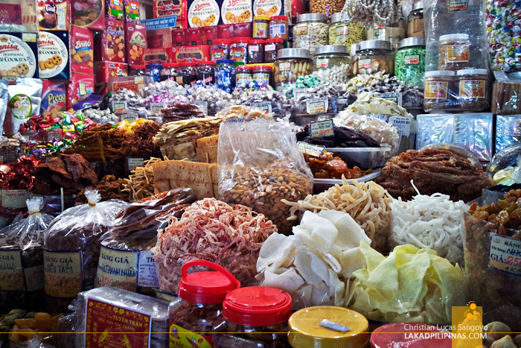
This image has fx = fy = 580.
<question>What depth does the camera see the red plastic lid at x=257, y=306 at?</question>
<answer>around 97 centimetres</answer>
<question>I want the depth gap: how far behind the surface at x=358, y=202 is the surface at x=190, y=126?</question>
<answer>around 46 centimetres</answer>
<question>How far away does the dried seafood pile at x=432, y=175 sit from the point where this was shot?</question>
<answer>around 147 centimetres</answer>
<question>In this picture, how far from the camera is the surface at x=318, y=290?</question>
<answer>around 107 centimetres</answer>
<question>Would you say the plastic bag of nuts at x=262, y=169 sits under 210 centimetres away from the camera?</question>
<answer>yes</answer>
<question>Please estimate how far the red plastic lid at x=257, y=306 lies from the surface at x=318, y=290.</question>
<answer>around 15 centimetres</answer>
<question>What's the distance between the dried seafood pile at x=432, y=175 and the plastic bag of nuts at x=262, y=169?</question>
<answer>around 44 centimetres</answer>
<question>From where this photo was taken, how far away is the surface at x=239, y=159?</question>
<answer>around 146 centimetres</answer>
